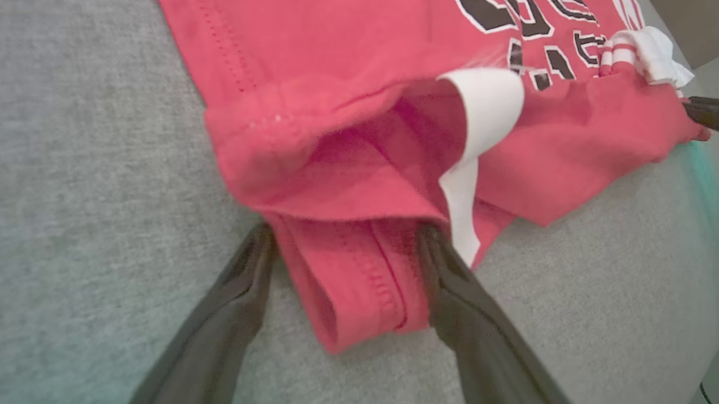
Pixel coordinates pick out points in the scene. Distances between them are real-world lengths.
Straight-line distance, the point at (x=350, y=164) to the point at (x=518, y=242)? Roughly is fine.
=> ~9 centimetres
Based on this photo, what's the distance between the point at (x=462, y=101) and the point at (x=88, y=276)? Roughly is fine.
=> ~9 centimetres
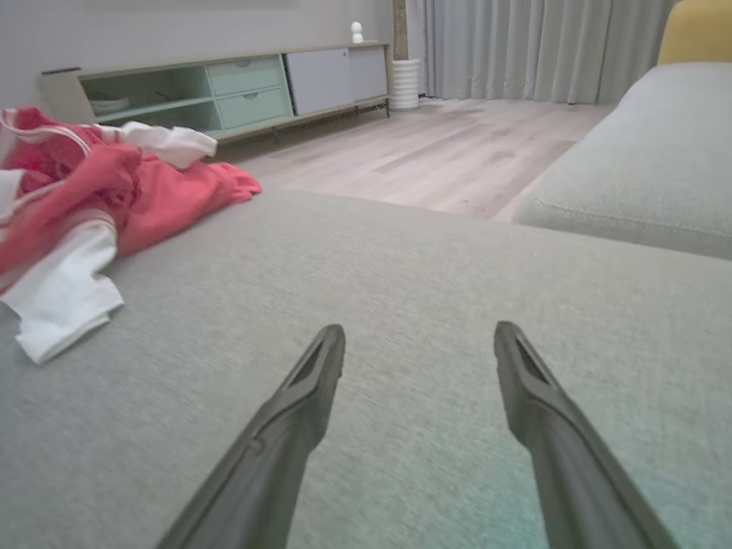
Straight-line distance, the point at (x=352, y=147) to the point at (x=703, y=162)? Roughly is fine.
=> ~200 centimetres
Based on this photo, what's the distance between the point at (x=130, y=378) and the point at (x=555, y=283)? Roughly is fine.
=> ~23 centimetres
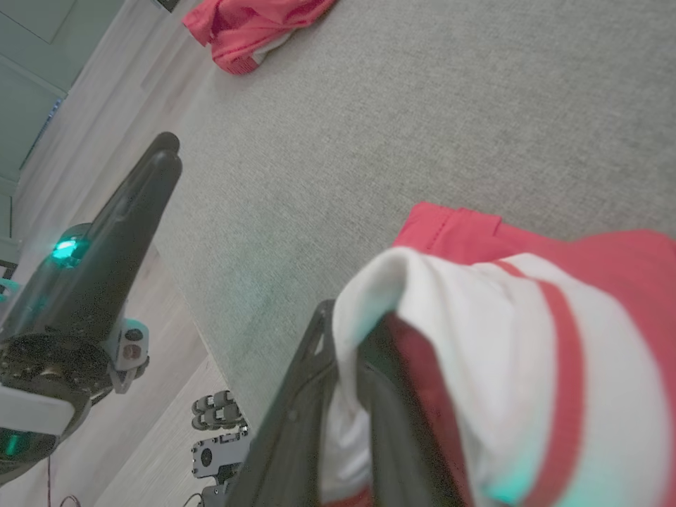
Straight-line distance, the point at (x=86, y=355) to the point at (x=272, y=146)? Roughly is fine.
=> ~20 centimetres
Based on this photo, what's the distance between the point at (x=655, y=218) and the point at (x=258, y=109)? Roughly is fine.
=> ~30 centimetres
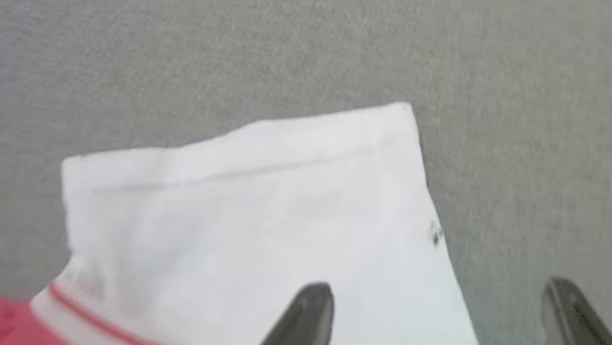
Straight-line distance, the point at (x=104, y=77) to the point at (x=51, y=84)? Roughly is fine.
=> ~2 centimetres
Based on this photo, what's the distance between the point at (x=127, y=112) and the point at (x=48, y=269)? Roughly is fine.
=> ~7 centimetres
